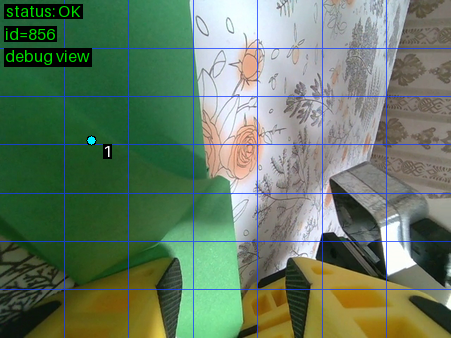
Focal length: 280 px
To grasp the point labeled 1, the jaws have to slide left.
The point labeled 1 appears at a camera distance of six centimetres.
